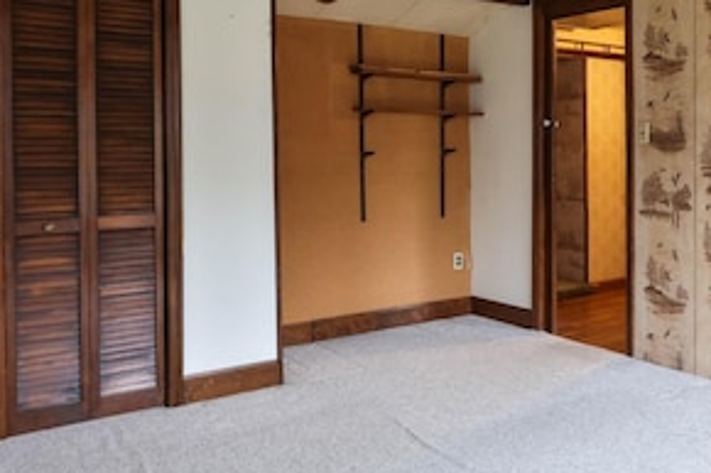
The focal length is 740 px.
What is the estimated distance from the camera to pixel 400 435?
135 inches

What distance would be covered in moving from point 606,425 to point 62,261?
2634 millimetres

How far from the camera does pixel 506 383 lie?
159 inches

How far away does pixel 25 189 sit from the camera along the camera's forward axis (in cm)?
373

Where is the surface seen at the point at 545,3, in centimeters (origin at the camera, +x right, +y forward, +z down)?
(129, 480, -160)

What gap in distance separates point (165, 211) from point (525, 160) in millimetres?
2392

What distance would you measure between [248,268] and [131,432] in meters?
0.94

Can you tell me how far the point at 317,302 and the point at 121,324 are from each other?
1520mm

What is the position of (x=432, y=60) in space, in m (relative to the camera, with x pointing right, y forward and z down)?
(0.58, 5.45, -1.33)

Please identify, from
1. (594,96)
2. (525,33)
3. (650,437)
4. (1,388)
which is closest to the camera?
(650,437)

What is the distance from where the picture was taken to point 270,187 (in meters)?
4.19

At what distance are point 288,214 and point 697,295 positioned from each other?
2650 millimetres

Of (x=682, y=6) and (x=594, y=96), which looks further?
(x=594, y=96)

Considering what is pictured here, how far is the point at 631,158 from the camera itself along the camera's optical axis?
4242 mm

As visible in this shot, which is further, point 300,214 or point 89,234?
point 300,214

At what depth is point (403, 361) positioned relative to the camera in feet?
15.1

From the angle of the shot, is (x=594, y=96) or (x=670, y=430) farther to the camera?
(x=594, y=96)

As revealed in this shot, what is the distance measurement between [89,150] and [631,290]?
3027 mm

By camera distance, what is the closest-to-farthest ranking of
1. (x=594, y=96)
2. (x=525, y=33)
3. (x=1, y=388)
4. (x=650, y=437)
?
(x=650, y=437)
(x=1, y=388)
(x=525, y=33)
(x=594, y=96)

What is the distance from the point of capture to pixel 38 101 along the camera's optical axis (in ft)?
12.2

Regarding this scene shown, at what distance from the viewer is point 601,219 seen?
21.0 ft

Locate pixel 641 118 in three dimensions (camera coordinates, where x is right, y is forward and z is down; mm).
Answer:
(1709, 4164, -698)

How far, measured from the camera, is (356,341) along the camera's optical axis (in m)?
5.15
